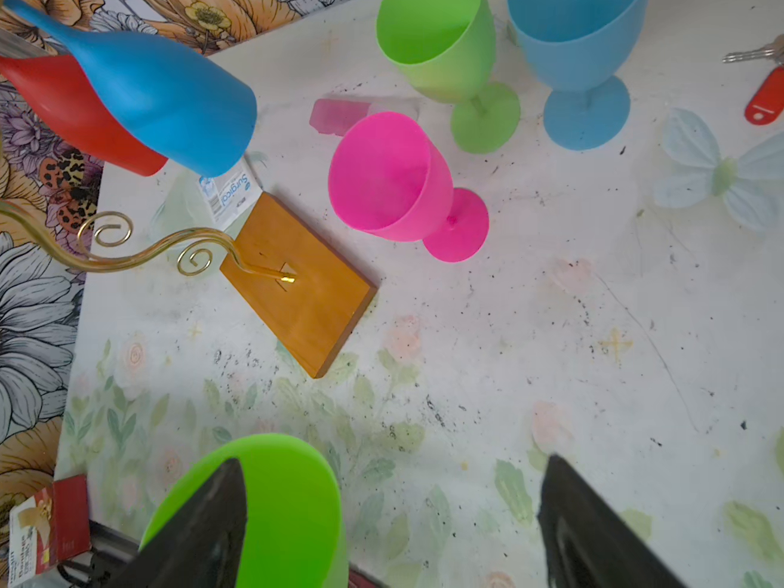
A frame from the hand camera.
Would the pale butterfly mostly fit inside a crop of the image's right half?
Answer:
yes
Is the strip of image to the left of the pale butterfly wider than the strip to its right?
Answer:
yes
